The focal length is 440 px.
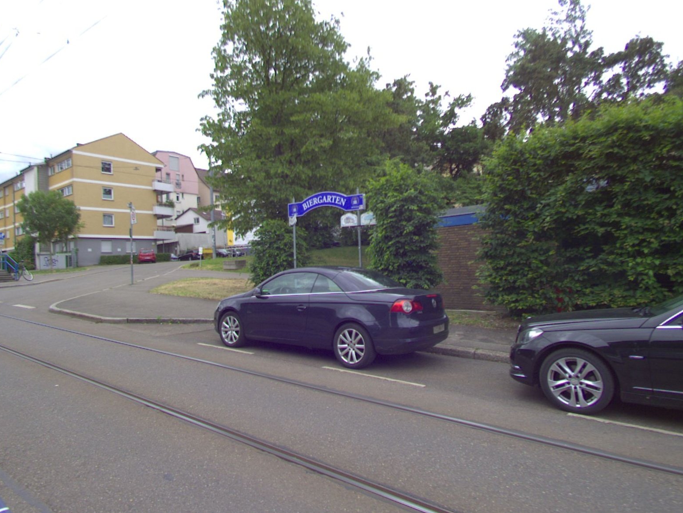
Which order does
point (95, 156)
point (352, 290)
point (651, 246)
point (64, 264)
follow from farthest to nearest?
point (95, 156)
point (64, 264)
point (651, 246)
point (352, 290)

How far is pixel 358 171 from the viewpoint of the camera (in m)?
16.5

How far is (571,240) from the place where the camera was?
9.23m

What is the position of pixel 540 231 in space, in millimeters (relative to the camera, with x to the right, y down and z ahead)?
(3699, -448, 8486)

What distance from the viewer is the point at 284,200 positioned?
1387 cm

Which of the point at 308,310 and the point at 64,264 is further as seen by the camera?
the point at 64,264

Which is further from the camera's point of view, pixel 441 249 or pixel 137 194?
pixel 137 194

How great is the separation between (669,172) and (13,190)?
6710cm

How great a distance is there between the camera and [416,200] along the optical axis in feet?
33.2

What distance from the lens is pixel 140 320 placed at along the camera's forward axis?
34.3ft

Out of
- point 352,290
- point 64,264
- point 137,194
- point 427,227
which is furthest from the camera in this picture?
point 137,194

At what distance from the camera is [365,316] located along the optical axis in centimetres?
601

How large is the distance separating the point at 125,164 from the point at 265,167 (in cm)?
4042

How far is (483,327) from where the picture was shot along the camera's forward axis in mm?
8761

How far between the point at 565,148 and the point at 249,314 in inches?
253

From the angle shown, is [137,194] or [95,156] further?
[137,194]

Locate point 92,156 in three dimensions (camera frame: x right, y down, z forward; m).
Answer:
(-26.01, -10.12, 44.25)

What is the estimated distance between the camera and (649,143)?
25.0ft

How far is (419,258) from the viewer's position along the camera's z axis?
32.7ft

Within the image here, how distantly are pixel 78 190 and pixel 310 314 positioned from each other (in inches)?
1788

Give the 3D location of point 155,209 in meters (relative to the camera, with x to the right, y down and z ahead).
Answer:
(-21.29, -5.21, 49.12)

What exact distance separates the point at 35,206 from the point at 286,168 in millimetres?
27170

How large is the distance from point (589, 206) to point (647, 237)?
3.57 ft
